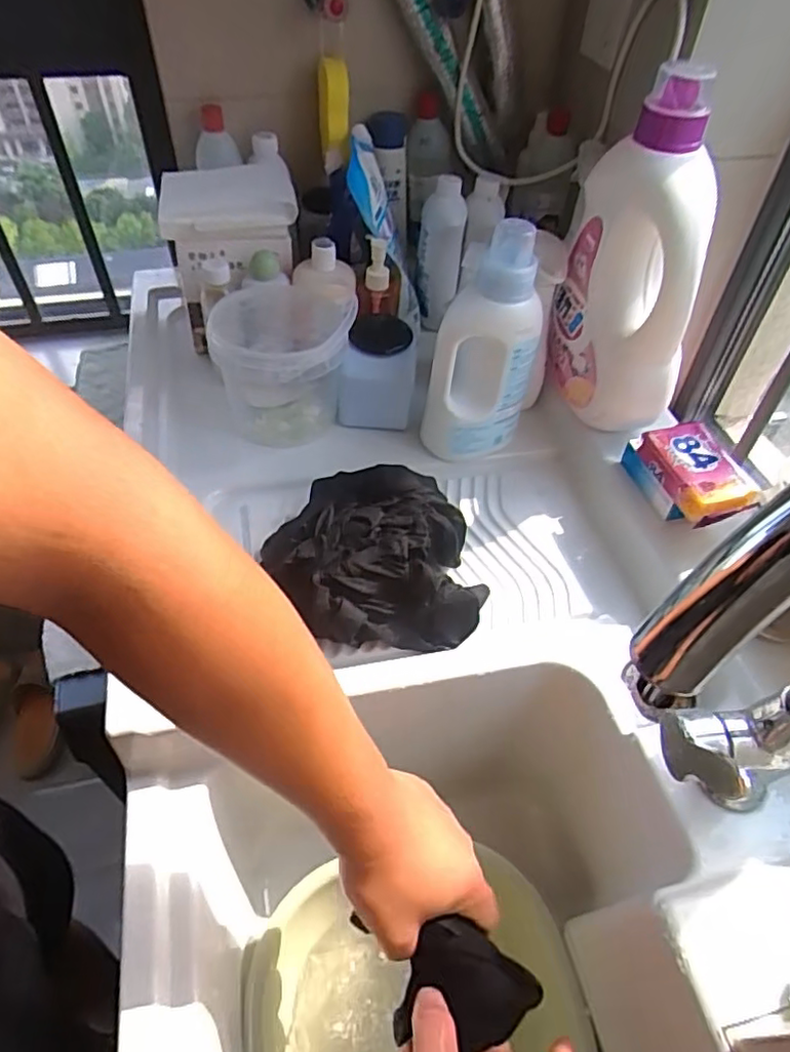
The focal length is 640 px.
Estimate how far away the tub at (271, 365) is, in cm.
71.9
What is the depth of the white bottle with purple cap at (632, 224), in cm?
62.5
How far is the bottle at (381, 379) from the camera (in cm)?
76.1
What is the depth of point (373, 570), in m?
0.56
